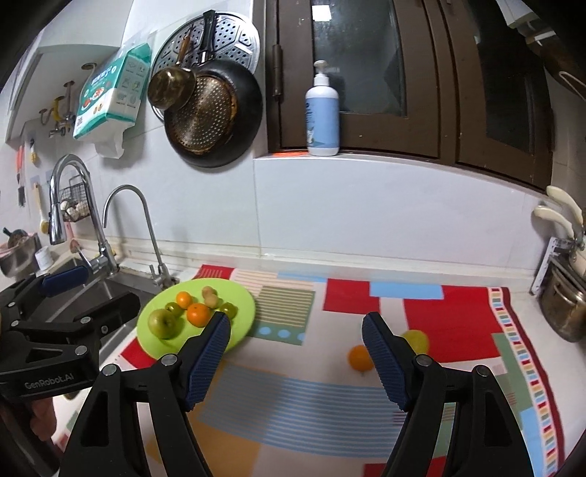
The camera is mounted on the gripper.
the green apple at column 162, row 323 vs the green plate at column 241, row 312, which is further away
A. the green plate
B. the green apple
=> A. the green plate
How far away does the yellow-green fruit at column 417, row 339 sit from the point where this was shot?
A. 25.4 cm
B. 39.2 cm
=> A. 25.4 cm
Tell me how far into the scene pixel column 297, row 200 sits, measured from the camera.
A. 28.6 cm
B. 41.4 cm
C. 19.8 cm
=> B. 41.4 cm
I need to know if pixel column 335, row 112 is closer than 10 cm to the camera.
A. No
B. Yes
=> A. No
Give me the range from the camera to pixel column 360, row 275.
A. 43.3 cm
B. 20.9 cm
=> A. 43.3 cm
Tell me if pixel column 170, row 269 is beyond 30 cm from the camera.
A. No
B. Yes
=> B. Yes
